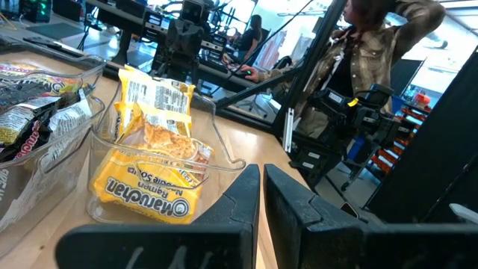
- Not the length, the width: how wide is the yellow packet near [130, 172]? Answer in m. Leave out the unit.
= 0.061
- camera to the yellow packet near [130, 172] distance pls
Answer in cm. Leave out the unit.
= 26.6
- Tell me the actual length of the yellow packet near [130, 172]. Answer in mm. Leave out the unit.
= 116
